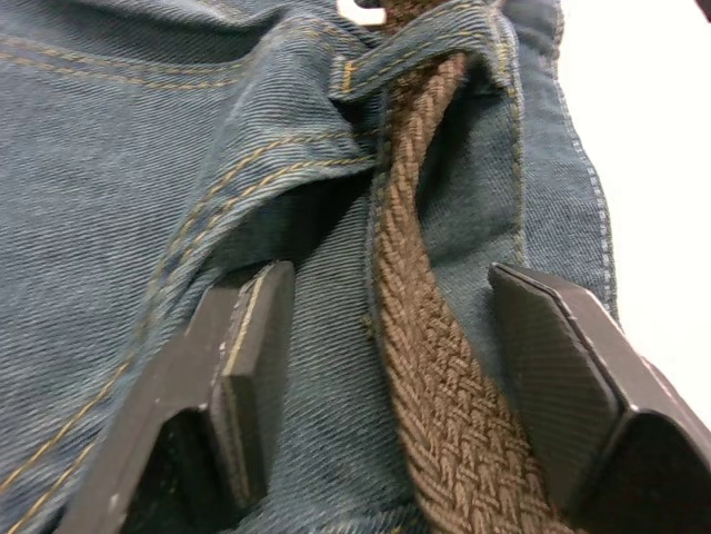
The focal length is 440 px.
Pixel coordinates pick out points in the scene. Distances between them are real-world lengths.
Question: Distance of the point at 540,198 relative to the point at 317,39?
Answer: 74mm

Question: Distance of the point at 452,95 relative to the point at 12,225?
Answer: 97mm

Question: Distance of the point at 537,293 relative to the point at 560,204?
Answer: 55mm

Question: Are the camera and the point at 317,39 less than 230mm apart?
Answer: yes

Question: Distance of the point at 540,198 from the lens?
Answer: 121mm

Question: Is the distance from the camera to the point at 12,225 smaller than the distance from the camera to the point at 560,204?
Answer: yes

